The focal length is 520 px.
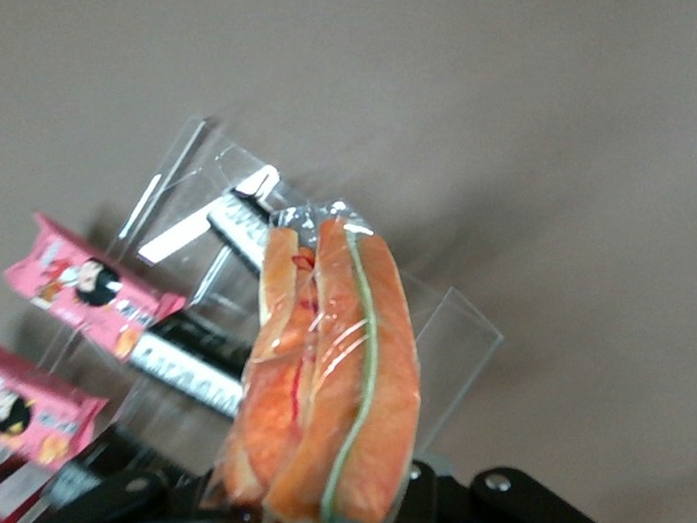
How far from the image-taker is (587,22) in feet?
1.26

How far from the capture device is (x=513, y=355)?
41.2cm

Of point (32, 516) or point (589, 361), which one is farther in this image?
point (589, 361)

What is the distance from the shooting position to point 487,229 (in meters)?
0.40

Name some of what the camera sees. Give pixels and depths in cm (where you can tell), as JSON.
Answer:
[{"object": "sandwich", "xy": [336, 385], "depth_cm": 11.2}, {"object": "acrylic stand", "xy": [447, 331]}]

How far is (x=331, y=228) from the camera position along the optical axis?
157 mm

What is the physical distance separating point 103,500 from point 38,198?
15.21 inches

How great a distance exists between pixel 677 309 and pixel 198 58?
43.1cm

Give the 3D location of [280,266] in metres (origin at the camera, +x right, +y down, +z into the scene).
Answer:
(-0.020, 0.002, 0.152)

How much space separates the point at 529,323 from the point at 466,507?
33.4cm

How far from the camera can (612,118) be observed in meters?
0.39

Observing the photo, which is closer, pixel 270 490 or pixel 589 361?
pixel 270 490

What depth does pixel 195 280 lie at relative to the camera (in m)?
0.42

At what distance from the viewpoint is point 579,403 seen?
413 millimetres

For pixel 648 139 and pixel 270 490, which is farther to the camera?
pixel 648 139

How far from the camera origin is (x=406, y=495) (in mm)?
103

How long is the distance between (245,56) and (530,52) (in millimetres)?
222

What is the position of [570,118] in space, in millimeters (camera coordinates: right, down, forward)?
(174, -112, 392)
